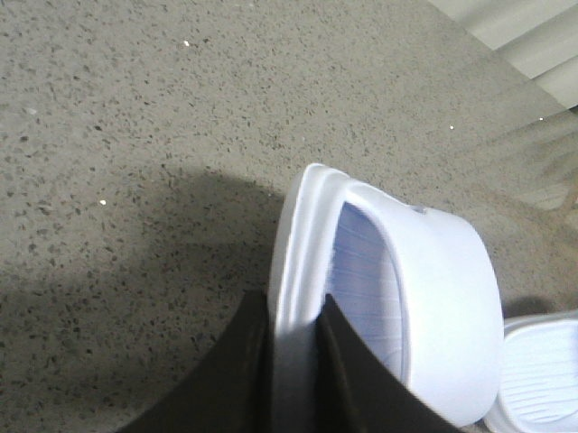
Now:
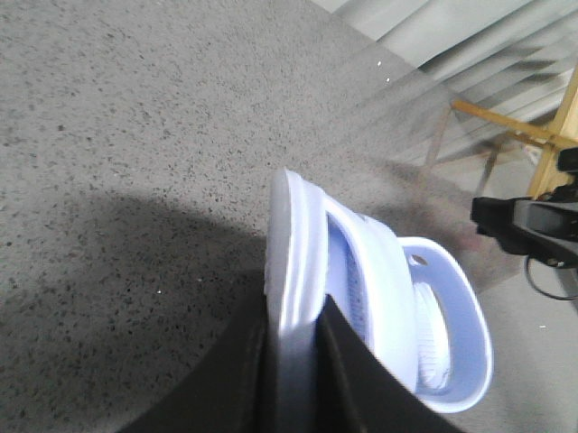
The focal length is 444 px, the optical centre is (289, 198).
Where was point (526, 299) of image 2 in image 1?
out of view
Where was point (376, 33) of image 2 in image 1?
[532, 72]
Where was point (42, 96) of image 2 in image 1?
[293, 111]
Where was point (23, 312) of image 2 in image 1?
hidden
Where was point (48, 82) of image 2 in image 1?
[296, 100]
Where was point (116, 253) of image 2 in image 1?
hidden
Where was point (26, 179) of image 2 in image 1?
[283, 173]
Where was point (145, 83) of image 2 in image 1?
[354, 106]
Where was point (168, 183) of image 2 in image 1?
hidden
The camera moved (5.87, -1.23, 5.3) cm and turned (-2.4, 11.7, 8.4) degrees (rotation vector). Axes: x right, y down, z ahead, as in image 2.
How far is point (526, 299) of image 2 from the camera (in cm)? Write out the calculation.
In image 1: out of view, so can't triangulate
Depth ≈ 76.4 cm
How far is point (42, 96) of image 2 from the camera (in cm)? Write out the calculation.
In image 1: (293, 111)
Lens distortion: small
With the camera's turn undone = (293, 111) rotated by (2.4, -11.7, -8.4) degrees = (186, 96)
Disparity in x = 186 - 42 = 144 px
Pixels from centre = 186 - 289 = -103 px
Depth = (focal length × move right - pixels from centre × move ahead) / disparity = (444 × 5.87 - (-103) × 5.3) / 144 = (2606.28 - (-545.9)) / 144 = 3152.18 / 144 = 21.9 cm
